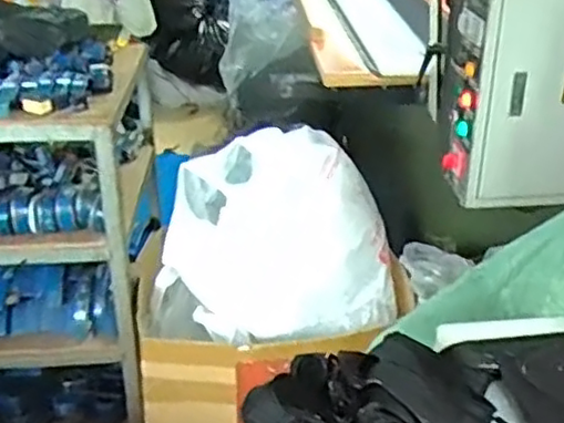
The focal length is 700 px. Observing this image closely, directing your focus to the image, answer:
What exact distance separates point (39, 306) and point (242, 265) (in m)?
0.539

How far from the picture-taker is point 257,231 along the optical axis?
1582 millimetres

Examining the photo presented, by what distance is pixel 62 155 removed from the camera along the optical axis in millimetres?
1791

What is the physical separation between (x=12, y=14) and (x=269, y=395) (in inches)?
51.00

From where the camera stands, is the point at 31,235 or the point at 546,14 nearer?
the point at 546,14

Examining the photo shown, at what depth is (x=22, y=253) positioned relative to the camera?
62.51 inches

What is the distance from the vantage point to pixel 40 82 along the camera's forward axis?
149.0cm

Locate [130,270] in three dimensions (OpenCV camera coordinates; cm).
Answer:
(-35.1, 13.7, 168.6)

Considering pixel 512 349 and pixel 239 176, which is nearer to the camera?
pixel 512 349

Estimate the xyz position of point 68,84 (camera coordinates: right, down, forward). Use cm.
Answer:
(-45.0, -26.9, 152.5)

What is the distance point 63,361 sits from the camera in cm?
179.0

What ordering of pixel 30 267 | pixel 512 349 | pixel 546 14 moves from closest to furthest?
pixel 512 349 → pixel 546 14 → pixel 30 267

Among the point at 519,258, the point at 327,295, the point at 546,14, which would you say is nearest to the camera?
the point at 519,258

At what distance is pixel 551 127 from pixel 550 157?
0.066 meters

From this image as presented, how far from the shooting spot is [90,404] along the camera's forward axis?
1.836 m

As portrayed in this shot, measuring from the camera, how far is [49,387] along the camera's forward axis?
5.979 feet

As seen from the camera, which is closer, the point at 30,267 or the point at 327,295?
the point at 327,295

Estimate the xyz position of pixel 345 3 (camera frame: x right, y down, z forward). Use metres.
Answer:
(0.210, -0.692, 2.308)

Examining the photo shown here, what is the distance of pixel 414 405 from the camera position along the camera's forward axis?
63.5cm

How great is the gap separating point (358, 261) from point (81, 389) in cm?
78.1

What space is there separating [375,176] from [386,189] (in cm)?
5.5

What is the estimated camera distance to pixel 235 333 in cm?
153.6

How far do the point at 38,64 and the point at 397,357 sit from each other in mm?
1245
